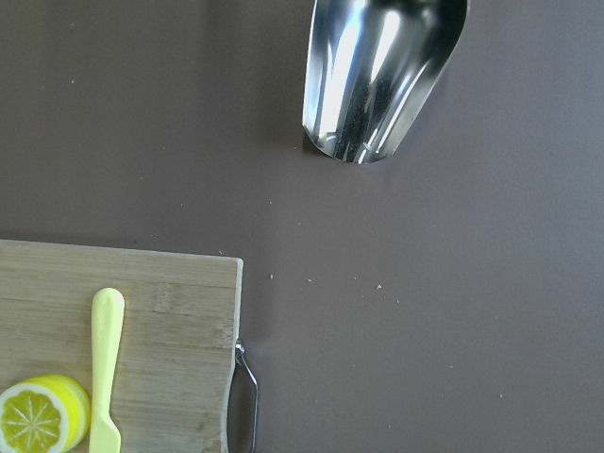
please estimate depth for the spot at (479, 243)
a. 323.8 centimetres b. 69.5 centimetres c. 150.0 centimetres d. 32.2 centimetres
d.
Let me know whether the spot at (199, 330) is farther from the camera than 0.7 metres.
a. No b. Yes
a.
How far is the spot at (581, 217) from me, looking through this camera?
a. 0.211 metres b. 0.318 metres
b.
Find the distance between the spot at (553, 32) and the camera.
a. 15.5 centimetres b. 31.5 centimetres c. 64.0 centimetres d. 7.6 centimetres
b.
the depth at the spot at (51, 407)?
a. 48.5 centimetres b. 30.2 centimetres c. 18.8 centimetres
b.
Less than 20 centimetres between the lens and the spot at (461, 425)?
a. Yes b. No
b.
